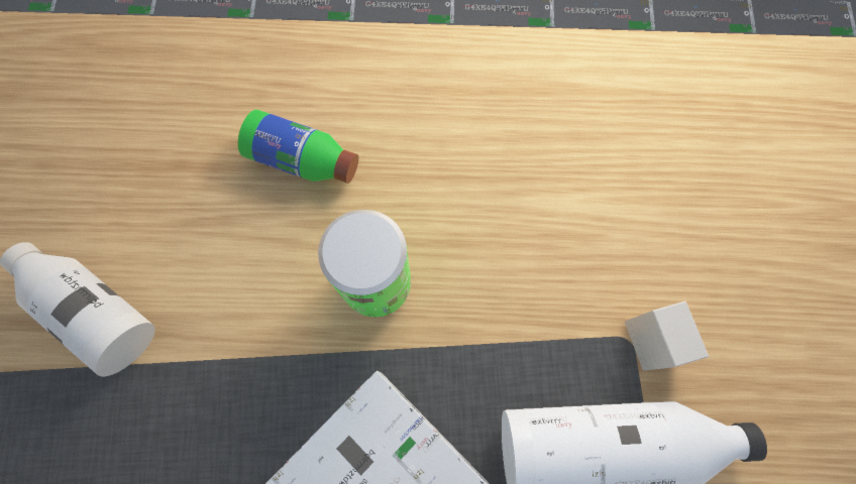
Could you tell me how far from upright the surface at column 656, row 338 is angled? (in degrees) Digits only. 0
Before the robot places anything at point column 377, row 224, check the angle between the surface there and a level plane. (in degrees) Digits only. 0
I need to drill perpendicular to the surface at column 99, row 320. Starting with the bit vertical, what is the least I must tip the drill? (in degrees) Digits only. 22
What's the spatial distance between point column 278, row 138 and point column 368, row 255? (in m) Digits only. 0.18
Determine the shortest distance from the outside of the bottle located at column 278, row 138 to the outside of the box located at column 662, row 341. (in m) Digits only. 0.29
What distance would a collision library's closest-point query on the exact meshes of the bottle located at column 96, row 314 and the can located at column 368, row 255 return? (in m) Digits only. 0.17
